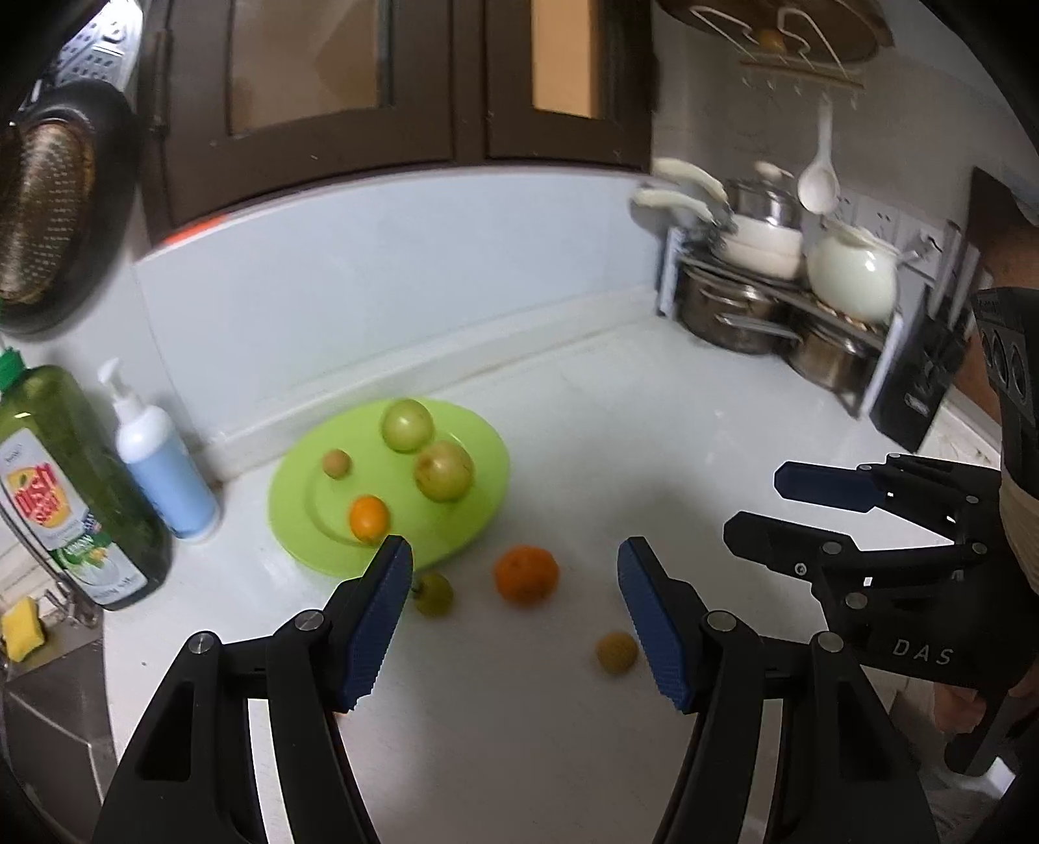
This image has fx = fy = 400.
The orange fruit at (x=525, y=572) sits 24.2 centimeters from the camera.
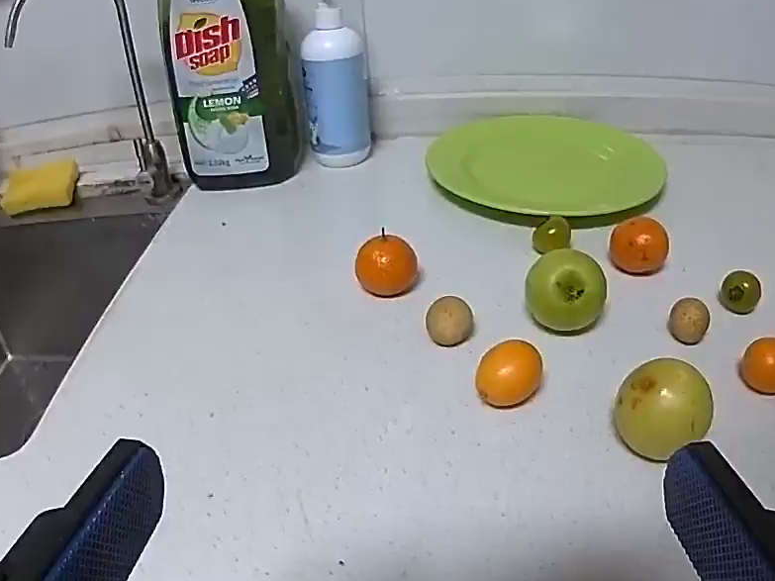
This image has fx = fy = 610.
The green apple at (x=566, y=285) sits 34.4 centimeters from the camera.
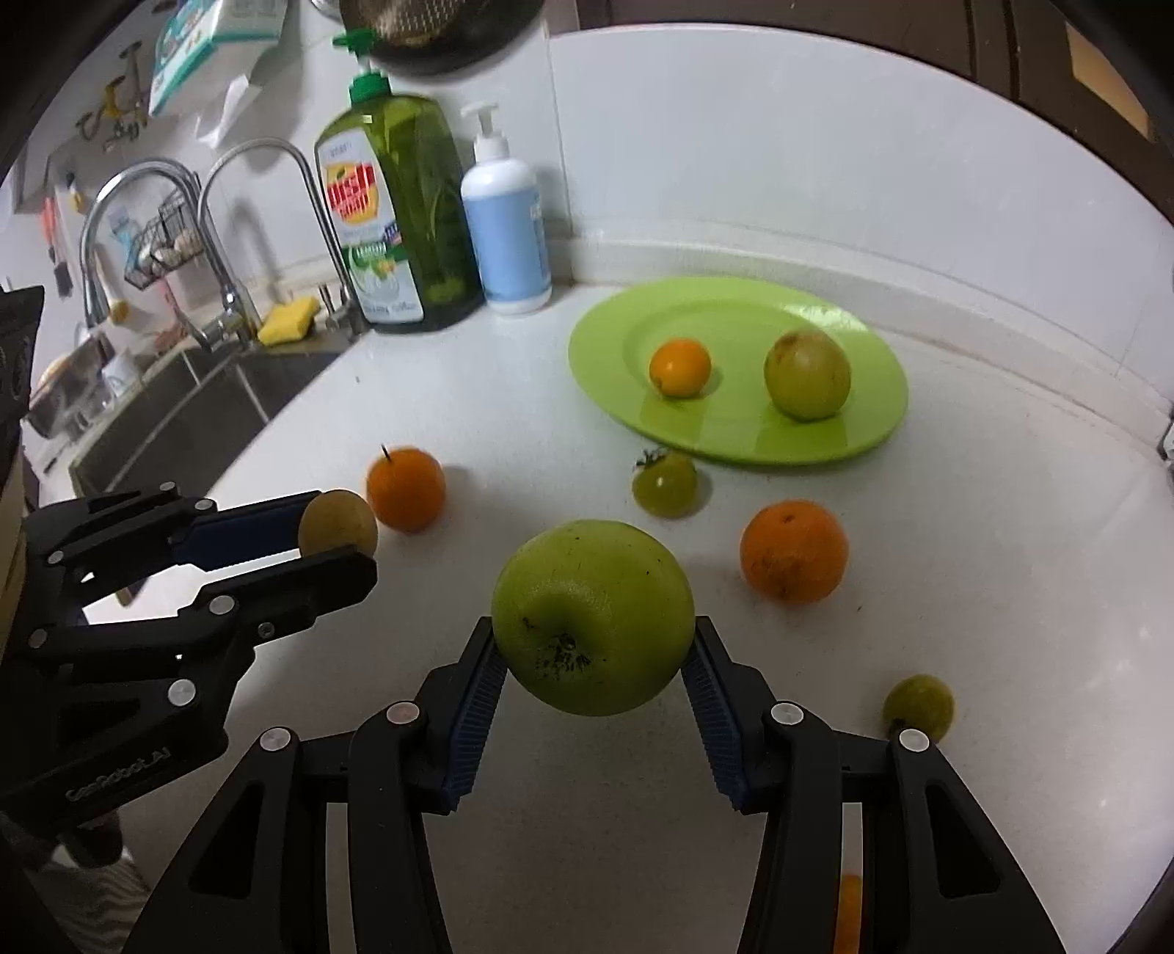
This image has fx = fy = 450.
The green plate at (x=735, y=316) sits 31.1 centimeters from the camera.
